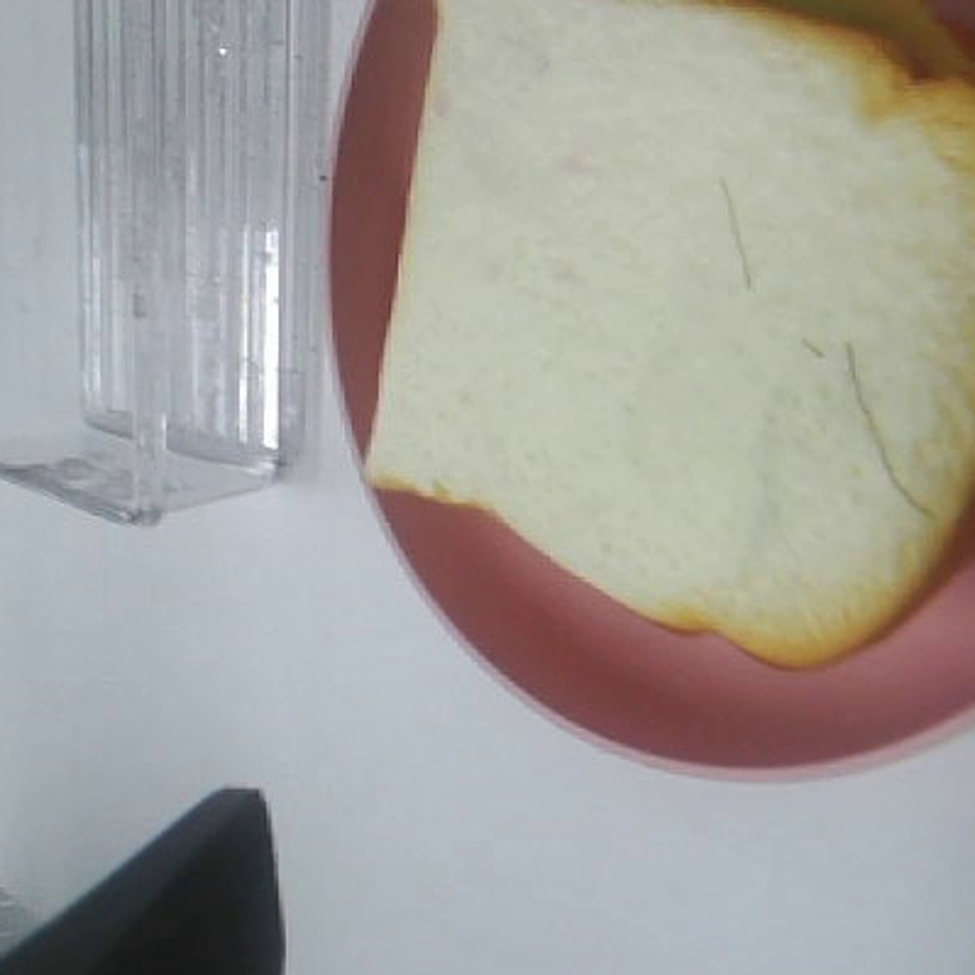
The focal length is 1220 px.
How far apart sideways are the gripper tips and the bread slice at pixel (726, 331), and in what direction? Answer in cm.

Right by 2.0 cm.

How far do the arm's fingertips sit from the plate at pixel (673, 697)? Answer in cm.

Roughly 14.7 cm.

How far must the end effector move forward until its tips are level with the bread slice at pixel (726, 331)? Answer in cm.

Roughly 9.4 cm.

